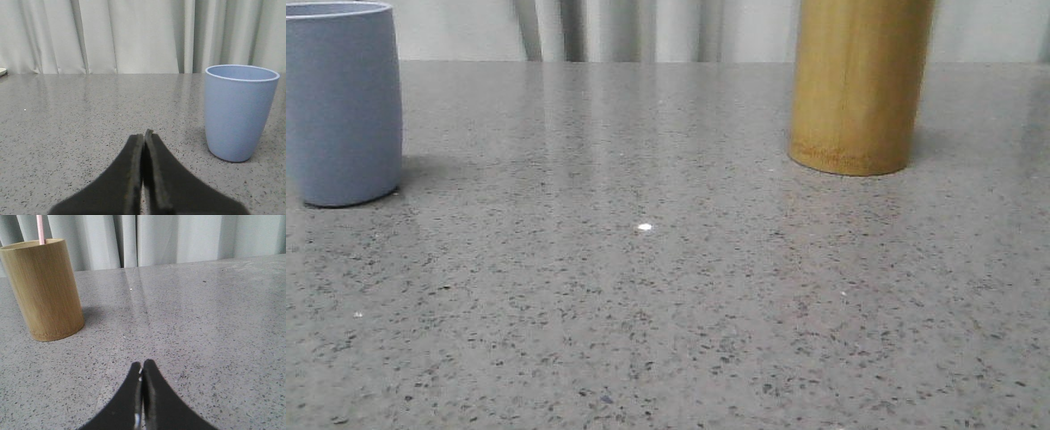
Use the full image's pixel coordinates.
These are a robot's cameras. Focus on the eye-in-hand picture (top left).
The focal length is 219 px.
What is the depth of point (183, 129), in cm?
34.2
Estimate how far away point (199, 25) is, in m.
0.677
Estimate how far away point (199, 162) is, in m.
0.268
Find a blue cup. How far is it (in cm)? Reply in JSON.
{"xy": [239, 112], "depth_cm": 23.4}
